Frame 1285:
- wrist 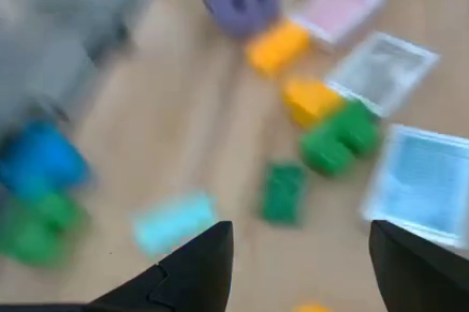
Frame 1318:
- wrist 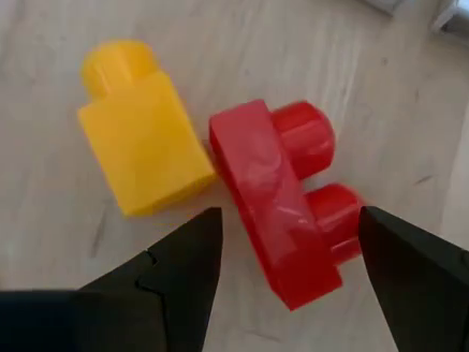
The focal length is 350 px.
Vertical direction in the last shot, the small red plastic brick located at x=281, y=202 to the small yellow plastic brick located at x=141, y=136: up.
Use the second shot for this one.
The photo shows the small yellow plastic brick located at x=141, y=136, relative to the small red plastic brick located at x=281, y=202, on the left.
